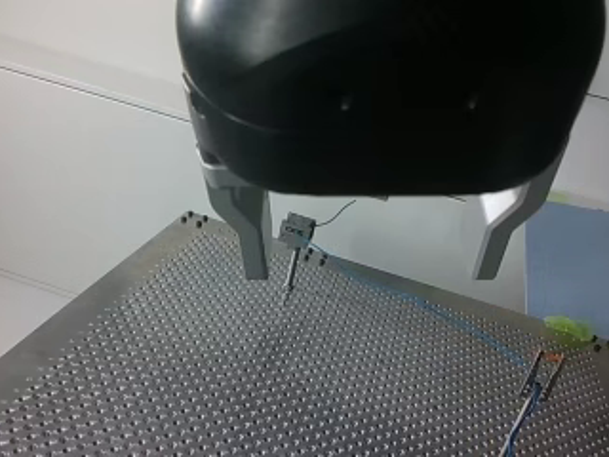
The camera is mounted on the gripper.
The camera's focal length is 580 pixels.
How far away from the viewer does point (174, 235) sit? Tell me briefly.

That's 1.04 meters.

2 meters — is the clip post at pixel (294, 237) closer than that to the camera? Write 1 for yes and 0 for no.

1

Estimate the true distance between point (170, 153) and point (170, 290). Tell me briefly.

I'd say 0.82 meters.

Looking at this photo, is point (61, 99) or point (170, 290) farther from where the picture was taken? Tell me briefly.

I think point (61, 99).

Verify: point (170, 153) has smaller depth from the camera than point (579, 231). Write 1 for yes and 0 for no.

0

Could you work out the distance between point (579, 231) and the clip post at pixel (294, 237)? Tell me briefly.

They're about 0.80 meters apart.

